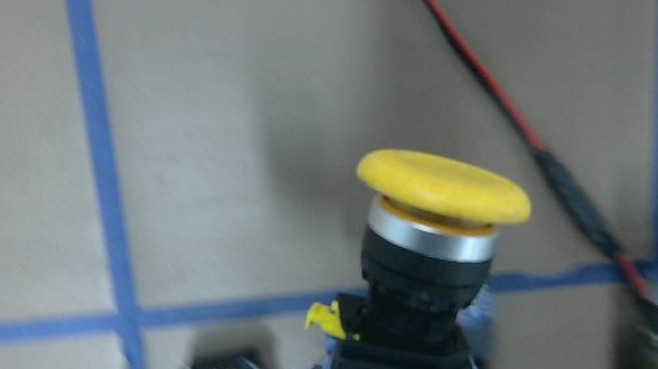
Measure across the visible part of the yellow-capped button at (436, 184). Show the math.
True size ~ 3.9 cm
Edge pixels: (359, 166), (530, 208)
Apparent size = sqrt((530 - 359)**2 + (208 - 166)**2) = 176 px
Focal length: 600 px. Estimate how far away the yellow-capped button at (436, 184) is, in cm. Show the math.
Distance = focal length * true size / apparent size = 600 * 3.9 / 176 = 13.3 cm
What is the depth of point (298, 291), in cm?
26.8
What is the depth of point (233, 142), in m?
0.25
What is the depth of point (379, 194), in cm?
14.0
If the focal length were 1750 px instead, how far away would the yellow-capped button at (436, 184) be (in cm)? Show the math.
Distance = focal length * true size / apparent size = 1750 * 3.9 / 176 = 38.8 cm
